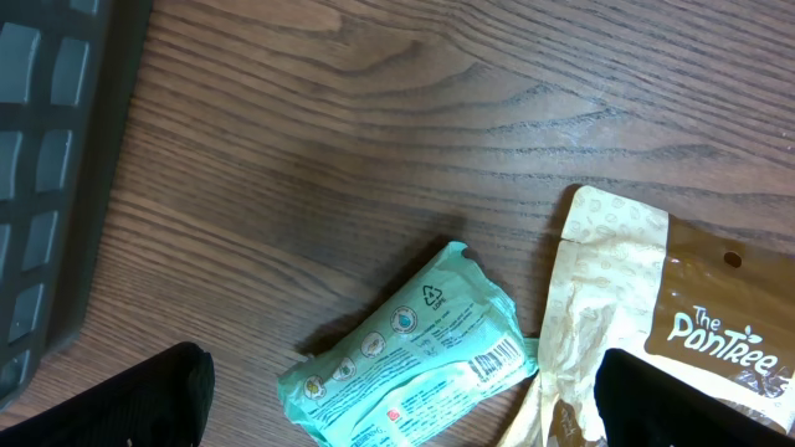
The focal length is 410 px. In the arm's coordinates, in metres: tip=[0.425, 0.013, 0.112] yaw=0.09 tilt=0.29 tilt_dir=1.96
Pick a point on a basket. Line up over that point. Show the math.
Basket: at (51, 186)
Spot straight below the gripper: (417, 248)
Offset right in the image ≈ -0.154 m
Offset up in the image ≈ 0.034 m
Image right, in the arm's axes = (cos(yaw), sin(yaw)) = (cos(0.09), sin(0.09)) = (0.996, 0.090)
Image up, in the arm's axes = (-sin(yaw), cos(yaw)) = (-0.090, 0.996)
Move = offset right · image right + offset up · image up = -0.154 · (0.996, 0.090) + 0.034 · (-0.090, 0.996) = (-0.156, 0.020) m
Goal = tip + move = (0.425, 0.013) + (-0.156, 0.020) = (0.269, 0.033) m
Distance to move = √((-0.156)² + 0.020²) = 0.157 m
Lined up to begin with (within 0.02 m)? 0.157 ≥ 0.02, so no
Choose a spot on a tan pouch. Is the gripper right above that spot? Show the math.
Tan pouch: at (646, 298)
Spot straight below the gripper: (417, 248)
Offset right in the image ≈ 0.100 m
Offset up in the image ≈ -0.011 m
Image right, in the arm's axes = (cos(yaw), sin(yaw)) = (cos(0.09), sin(0.09)) = (0.996, 0.090)
Image up, in the arm's axes = (-sin(yaw), cos(yaw)) = (-0.090, 0.996)
Move = offset right · image right + offset up · image up = 0.100 · (0.996, 0.090) + (-0.011) · (-0.090, 0.996) = (0.101, -0.002) m
Goal = tip + move = (0.425, 0.013) + (0.101, -0.002) = (0.526, 0.011) m
Distance to move = √(0.101² + (-0.002)²) = 0.101 m
Lined up (within 0.02 m)? 0.101 ≥ 0.02, so no
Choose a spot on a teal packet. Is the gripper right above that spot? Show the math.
Teal packet: at (416, 354)
Spot straight below the gripper: (417, 248)
Offset right in the image ≈ 0.002 m
Offset up in the image ≈ -0.046 m
Image right, in the arm's axes = (cos(yaw), sin(yaw)) = (cos(0.09), sin(0.09)) = (0.996, 0.090)
Image up, in the arm's axes = (-sin(yaw), cos(yaw)) = (-0.090, 0.996)
Move = offset right · image right + offset up · image up = 0.002 · (0.996, 0.090) + (-0.046) · (-0.090, 0.996) = (0.006, -0.046) m
Goal = tip + move = (0.425, 0.013) + (0.006, -0.046) = (0.431, -0.033) m
Distance to move = √(0.006² + (-0.046)²) = 0.046 m
Lined up (within 0.02 m)? 0.046 ≥ 0.02, so no
